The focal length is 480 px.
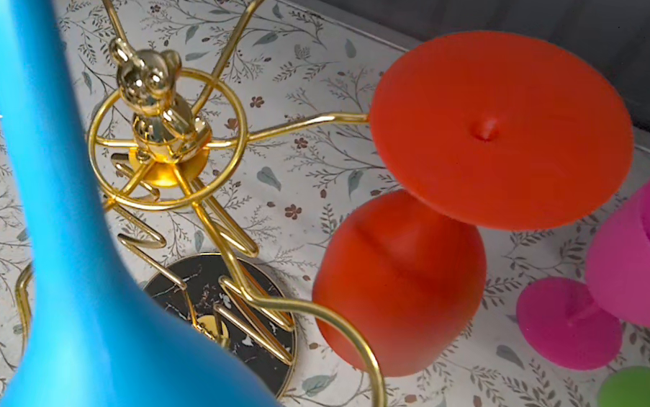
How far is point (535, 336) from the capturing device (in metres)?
0.483

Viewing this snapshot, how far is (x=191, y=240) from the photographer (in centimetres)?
48.5

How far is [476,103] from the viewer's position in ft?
0.634

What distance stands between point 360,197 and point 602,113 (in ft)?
1.130

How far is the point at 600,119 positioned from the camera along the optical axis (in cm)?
19.2

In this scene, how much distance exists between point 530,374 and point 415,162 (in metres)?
0.349

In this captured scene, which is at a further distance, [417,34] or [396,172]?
[417,34]

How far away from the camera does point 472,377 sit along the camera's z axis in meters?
0.460

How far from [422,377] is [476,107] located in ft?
1.023

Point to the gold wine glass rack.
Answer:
(168, 138)

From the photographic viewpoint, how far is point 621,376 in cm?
47.7

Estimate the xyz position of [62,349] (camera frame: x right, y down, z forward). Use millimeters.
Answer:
(-31, 16, 51)

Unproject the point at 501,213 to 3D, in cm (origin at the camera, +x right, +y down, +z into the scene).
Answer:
(4.9, 0.3, 17.4)

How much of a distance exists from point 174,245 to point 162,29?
0.304 m

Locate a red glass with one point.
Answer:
[399,281]

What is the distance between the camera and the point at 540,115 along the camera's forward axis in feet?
0.630

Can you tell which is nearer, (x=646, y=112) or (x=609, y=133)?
(x=609, y=133)

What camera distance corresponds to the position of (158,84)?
0.159 metres

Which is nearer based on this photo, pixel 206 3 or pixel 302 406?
pixel 302 406
